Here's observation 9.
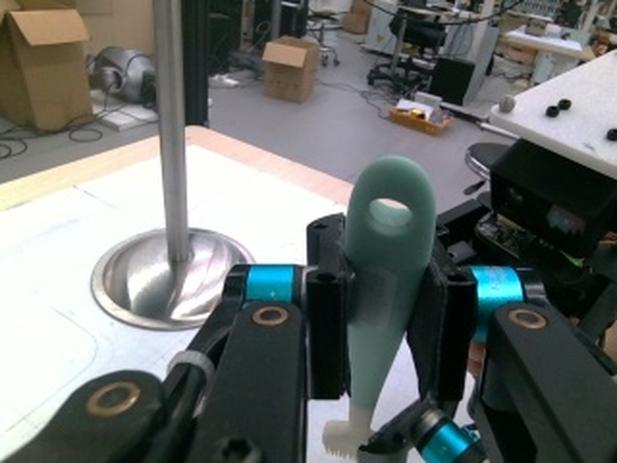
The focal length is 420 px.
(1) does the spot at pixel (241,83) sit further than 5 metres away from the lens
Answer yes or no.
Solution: no
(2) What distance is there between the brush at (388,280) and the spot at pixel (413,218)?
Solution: 0.014 metres
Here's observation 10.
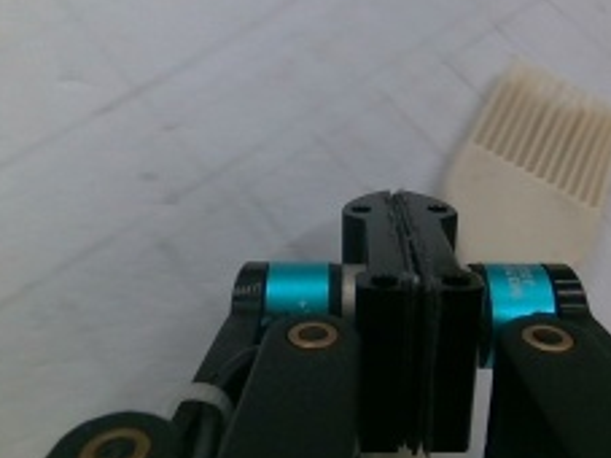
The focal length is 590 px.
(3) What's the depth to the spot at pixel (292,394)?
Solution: 0.054 metres
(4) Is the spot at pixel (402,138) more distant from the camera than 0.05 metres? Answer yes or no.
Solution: yes
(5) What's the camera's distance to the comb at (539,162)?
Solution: 0.130 metres
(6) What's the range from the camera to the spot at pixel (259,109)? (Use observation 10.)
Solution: 0.129 metres
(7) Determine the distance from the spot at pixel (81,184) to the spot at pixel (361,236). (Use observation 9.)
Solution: 0.521 metres
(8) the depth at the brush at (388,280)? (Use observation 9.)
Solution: 0.088 metres
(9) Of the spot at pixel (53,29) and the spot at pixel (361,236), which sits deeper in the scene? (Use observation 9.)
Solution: the spot at pixel (53,29)
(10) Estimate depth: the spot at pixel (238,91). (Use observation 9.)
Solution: 2.960 metres
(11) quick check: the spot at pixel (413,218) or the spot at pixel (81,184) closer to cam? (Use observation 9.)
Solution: the spot at pixel (413,218)
